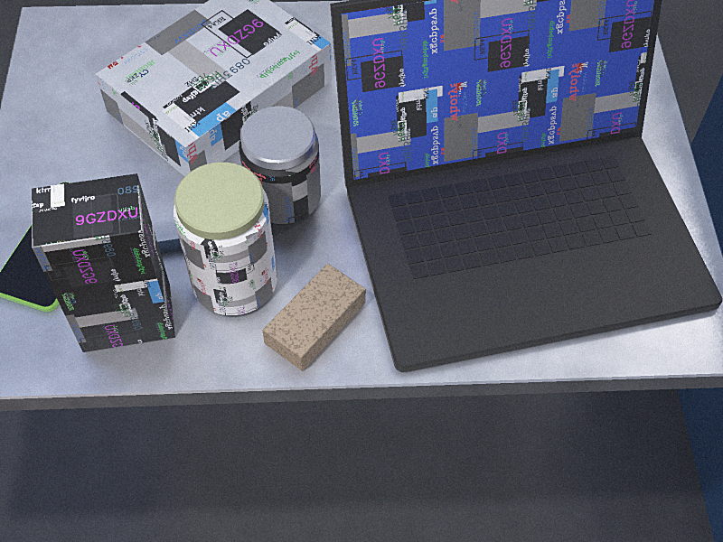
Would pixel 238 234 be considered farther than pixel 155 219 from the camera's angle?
No

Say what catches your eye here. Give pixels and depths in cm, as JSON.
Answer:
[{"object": "laptop", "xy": [508, 173], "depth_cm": 108.3}, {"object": "box", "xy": [213, 79], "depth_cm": 108.8}]

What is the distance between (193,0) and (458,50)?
129.7 centimetres

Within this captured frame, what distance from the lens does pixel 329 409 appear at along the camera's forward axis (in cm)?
160.8

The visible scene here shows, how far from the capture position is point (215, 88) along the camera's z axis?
1080 millimetres

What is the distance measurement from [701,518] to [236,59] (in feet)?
3.302

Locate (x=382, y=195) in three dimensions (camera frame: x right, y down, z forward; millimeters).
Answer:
(23, -83, 1065)

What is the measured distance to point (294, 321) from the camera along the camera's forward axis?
0.957 metres

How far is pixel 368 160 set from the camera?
1053 mm

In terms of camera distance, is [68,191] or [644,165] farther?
[644,165]

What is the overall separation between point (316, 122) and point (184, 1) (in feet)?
3.741

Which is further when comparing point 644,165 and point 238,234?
point 644,165

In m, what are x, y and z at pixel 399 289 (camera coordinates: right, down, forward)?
(0.039, 0.019, 0.999)

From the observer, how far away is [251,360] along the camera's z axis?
0.965 meters

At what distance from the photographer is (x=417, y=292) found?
39.25 inches

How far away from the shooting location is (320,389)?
953mm

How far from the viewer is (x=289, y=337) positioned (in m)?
0.947

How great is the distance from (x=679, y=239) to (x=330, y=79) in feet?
1.461
